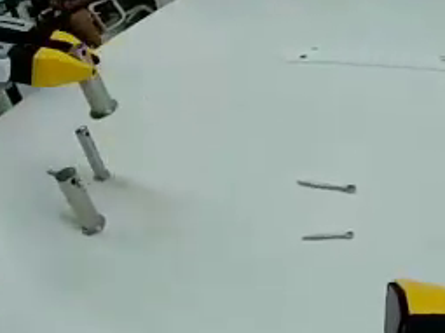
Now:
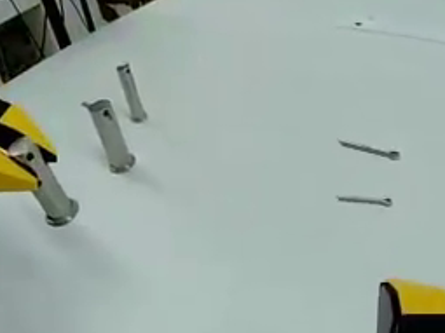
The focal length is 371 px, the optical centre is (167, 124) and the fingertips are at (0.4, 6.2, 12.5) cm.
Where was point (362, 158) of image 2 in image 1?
[321, 195]
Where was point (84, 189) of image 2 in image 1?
[58, 254]
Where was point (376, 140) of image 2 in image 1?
[332, 176]
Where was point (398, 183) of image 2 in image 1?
[359, 213]
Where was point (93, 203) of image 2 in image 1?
[67, 267]
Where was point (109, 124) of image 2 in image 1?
[76, 191]
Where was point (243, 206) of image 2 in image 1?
[215, 256]
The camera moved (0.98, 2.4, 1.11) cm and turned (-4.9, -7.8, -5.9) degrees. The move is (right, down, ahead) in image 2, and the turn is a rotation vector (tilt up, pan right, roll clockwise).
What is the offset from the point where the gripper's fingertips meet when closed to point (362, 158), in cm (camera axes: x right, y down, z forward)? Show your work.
Match in image 1: (321, 195)
Lens distortion: too large to triangulate
Estimated depth ≈ 26.4 cm
Right of the camera ≈ 15.5 cm
Down from the camera ≈ 2.7 cm
From the fingertips = (right, down, depth) - fingertips = (15.5, 2.7, 26.4) - (0.4, 6.2, 12.5) = (15.1, -3.5, 13.9) cm
Between the fingers? no
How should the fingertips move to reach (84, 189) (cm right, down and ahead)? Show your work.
Match in image 1: (58, 254)
Lens distortion: too large to triangulate
Estimated depth ≈ 31.8 cm
Right of the camera ≈ -7.3 cm
Down from the camera ≈ 5.7 cm
From the fingertips = (right, down, depth) - fingertips = (-7.3, 5.7, 31.8) - (0.4, 6.2, 12.5) = (-7.7, -0.5, 19.3) cm
Between the fingers? no
